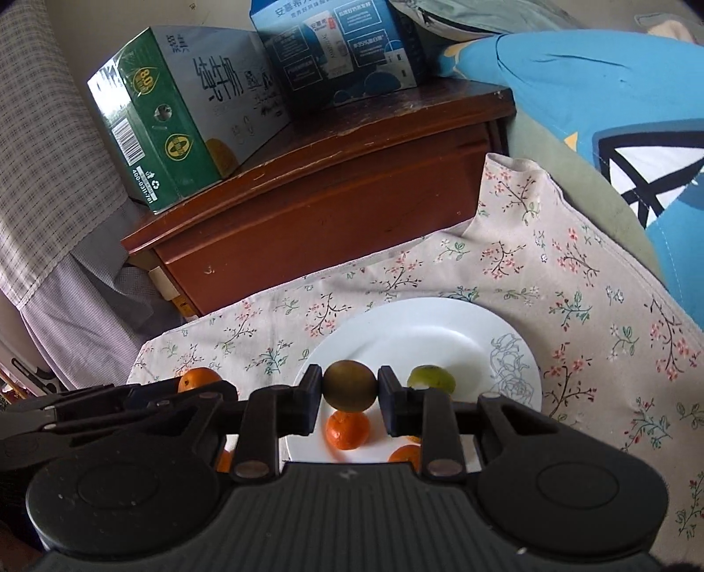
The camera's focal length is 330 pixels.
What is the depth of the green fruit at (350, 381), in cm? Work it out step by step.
Physical size: about 2.3 cm
Opposite edges: (350, 360), (350, 412)
Apparent size = 412 - 360 = 52 px
Depth = focal length * physical size / apparent size = 330 * 2.3 / 52 = 14.6 cm
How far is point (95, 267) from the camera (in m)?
0.474
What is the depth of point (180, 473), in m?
0.050
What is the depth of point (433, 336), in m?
0.283
